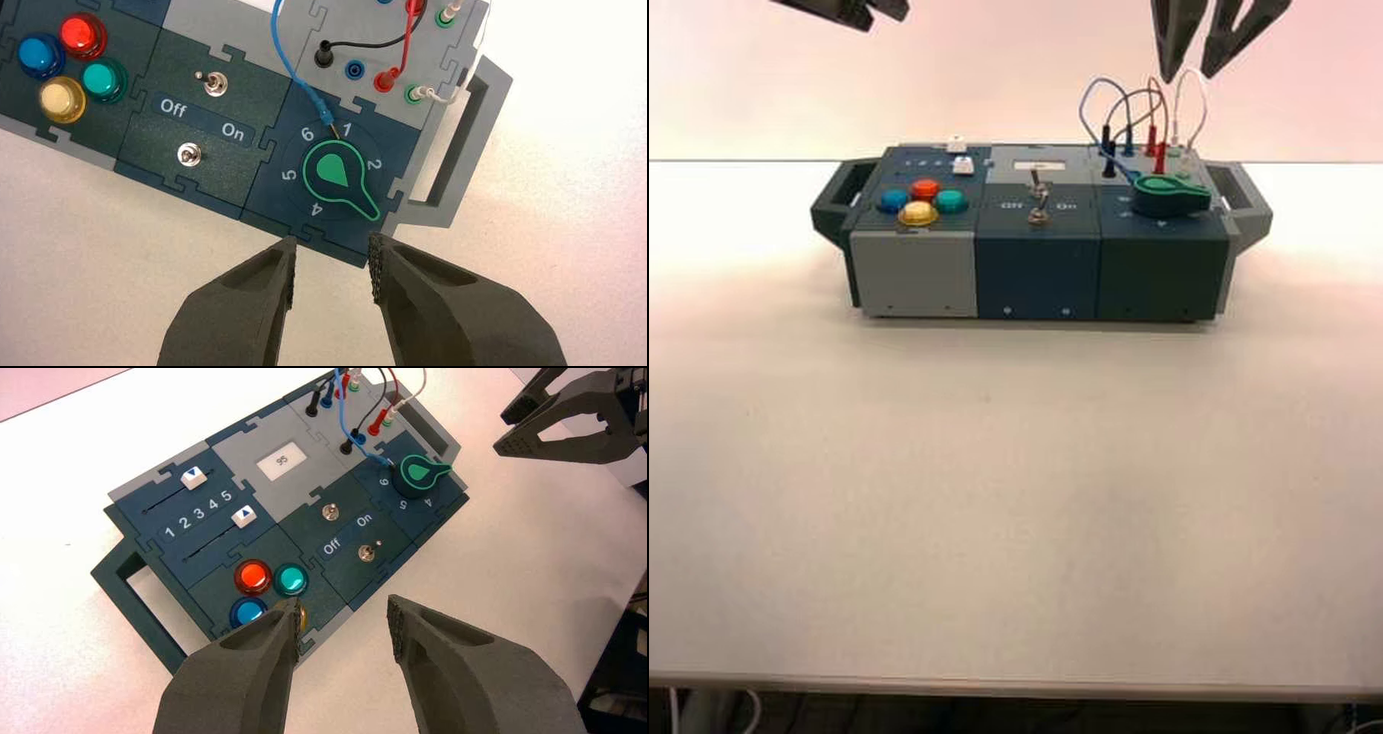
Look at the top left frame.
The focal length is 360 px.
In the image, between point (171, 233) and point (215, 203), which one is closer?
point (215, 203)

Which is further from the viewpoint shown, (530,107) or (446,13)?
(530,107)

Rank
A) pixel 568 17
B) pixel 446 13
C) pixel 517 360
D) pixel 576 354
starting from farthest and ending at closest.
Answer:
pixel 576 354
pixel 568 17
pixel 446 13
pixel 517 360

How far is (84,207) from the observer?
1.111 ft

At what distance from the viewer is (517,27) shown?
326 millimetres

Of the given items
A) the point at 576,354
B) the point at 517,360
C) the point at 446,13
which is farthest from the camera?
the point at 576,354

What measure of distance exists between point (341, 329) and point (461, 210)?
167 millimetres

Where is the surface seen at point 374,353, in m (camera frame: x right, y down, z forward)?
(0.052, 0.173, 0.358)

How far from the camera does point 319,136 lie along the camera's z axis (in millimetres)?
252

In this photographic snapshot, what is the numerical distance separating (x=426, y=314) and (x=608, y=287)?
1.229 ft

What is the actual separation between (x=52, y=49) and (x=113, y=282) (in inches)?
8.79

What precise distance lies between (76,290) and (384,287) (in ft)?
1.178

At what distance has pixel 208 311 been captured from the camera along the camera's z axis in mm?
74

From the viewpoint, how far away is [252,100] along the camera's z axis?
0.816 ft

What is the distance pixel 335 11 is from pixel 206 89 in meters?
0.105

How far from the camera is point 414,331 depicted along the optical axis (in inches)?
4.33

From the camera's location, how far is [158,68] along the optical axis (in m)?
0.245

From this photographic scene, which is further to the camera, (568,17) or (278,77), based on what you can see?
(568,17)

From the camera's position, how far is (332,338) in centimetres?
35.6

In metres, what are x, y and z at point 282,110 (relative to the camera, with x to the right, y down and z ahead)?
(-0.029, -0.051, 0.250)

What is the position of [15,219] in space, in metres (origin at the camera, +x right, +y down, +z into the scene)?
(-0.308, 0.036, 0.338)

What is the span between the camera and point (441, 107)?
25.3 cm

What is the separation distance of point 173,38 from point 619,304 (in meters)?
0.467
